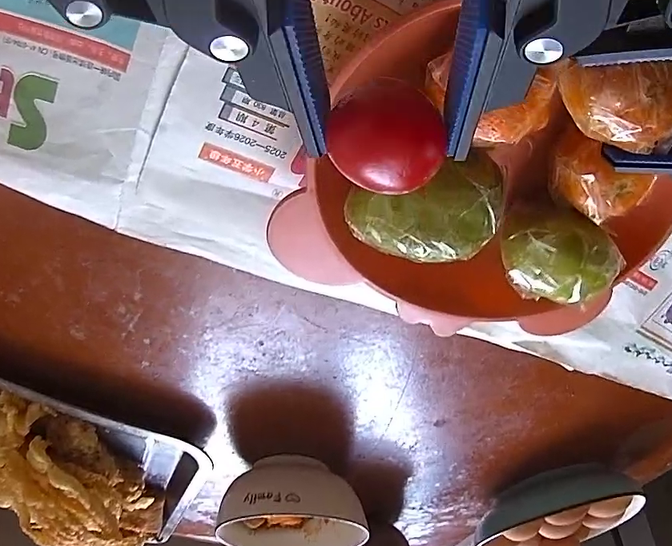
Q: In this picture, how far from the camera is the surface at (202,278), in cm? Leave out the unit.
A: 22.7
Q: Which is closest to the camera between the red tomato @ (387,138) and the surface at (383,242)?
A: red tomato @ (387,138)
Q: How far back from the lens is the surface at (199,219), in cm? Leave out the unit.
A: 20.0
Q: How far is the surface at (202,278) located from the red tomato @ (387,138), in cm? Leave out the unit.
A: 14.5
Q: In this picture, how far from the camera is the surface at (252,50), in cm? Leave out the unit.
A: 8.1
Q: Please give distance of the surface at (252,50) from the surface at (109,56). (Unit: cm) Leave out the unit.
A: 10.3
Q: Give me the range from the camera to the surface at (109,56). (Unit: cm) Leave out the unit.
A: 15.0
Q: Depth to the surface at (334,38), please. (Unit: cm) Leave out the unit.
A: 15.1
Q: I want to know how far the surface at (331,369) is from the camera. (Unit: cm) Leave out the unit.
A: 27.8
